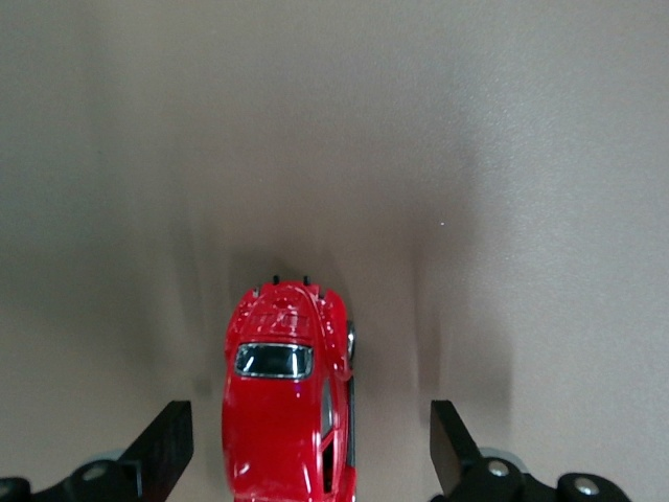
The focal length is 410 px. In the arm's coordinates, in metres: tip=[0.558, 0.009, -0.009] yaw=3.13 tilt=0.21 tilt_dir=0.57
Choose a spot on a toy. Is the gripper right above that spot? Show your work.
Toy: at (284, 404)
Going straight down, the gripper lands at: (312, 408)
Gap right in the image ≈ 0.002 m
Gap up in the image ≈ 0.024 m
Image right, in the arm's axes = (cos(yaw), sin(yaw)) = (cos(3.13), sin(3.13)) = (-1.000, 0.012)
Image up, in the arm's axes = (-sin(yaw), cos(yaw)) = (-0.012, -1.000)
Move = gap right × image right + gap up × image up = 0.002 × (-1.000, 0.012) + 0.024 × (-0.012, -1.000) = (-0.002, -0.024) m
Goal = tip + move = (0.558, 0.009) + (-0.002, -0.024) = (0.556, -0.015) m
Distance to move = √((-0.002)² + (-0.024)²) = 0.024 m
Lined up (within 0.02 m)? 0.024 ≥ 0.02, so no
